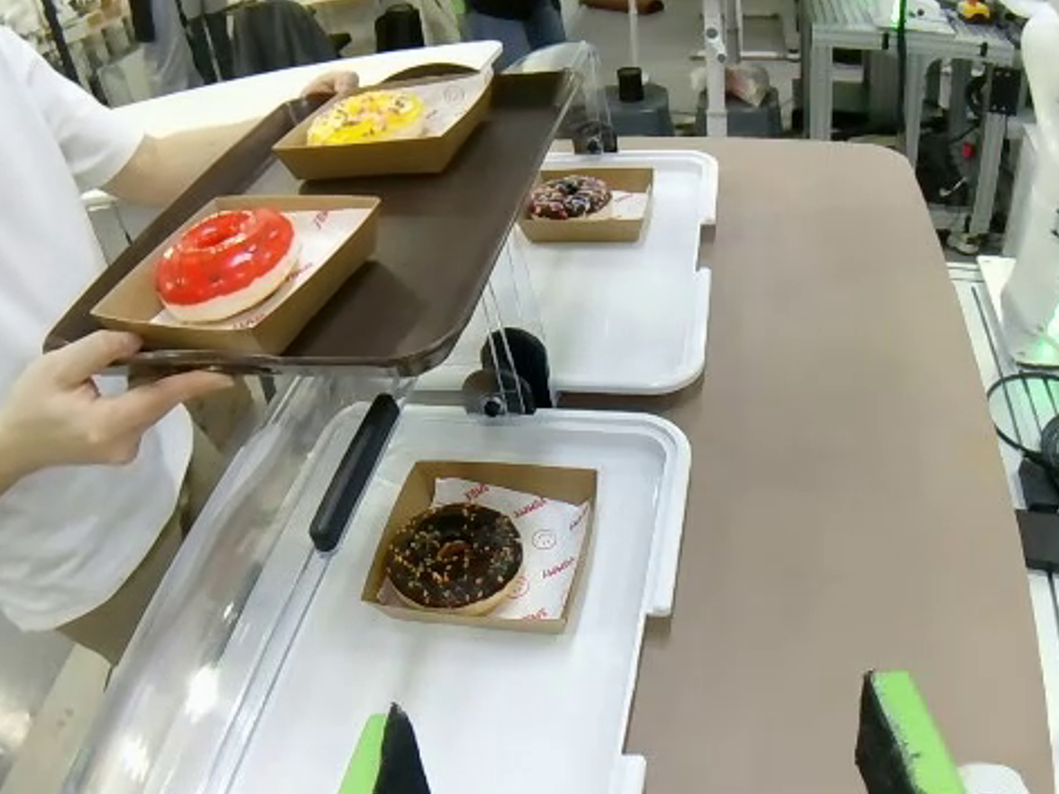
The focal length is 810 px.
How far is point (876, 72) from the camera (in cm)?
260.7
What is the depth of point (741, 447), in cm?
63.0
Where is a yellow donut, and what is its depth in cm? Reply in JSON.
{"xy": [371, 115], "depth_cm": 56.2}
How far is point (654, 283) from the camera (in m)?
0.778
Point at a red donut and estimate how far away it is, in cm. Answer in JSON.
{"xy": [232, 259], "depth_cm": 41.6}
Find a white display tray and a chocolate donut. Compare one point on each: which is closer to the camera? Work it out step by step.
White display tray: at (620, 306), depth ≈ 75.6 cm
Chocolate donut: at (456, 561), depth ≈ 54.5 cm
Comparison: 54.5 < 75.6
Answer: chocolate donut
